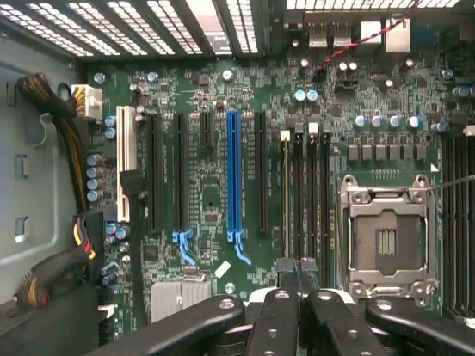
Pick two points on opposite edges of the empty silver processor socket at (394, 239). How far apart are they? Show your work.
Physical size ≈ 7.7 cm
Opposite edges: (337, 239), (435, 239)
Size in the image = 435 - 337 = 98 px
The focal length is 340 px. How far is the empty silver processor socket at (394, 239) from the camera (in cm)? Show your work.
Distance from the camera = focal length * physical size / size in the image = 340 * 7.7 / 98 = 26.7 cm
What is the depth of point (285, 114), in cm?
26.5
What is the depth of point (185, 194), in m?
0.260
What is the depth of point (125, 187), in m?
0.242
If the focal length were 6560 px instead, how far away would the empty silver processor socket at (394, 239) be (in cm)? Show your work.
Distance from the camera = focal length * physical size / size in the image = 6560 * 7.7 / 98 = 515.4 cm
